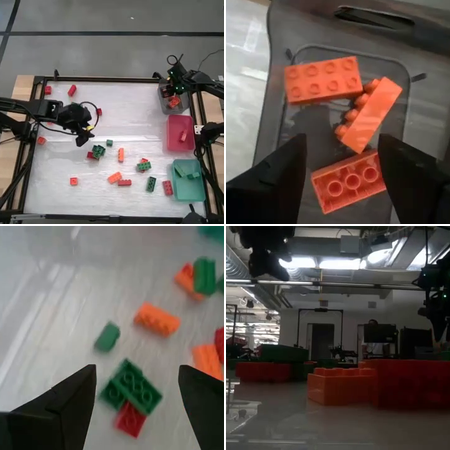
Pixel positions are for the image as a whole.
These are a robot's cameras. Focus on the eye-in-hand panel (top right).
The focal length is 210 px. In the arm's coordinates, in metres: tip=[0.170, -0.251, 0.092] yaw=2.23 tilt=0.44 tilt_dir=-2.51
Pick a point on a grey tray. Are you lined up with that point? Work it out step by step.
Grey tray: pixel (275, 89)
Spot straight below the gripper: (329, 135)
Error right in the picture ≈ -0.053 m
Error up in the picture ≈ 0.045 m
Picture right, in the arm's axes = (cos(yaw), sin(yaw)) = (cos(2.23), sin(2.23)) = (-0.612, 0.790)
Picture up, in the arm's axes = (-sin(yaw), cos(yaw)) = (-0.790, -0.612)
Move = error right × picture right + error up × picture up = -0.053 × (-0.612, 0.790) + 0.045 × (-0.790, -0.612) = (-0.003, -0.069) m
Goal = tip + move = (0.170, -0.251) + (-0.003, -0.069) = (0.167, -0.320) m
Distance to move = √((-0.003)² + (-0.069)²) = 0.069 m
Lined up (within 0.02 m)? 0.069 ≥ 0.02, so no
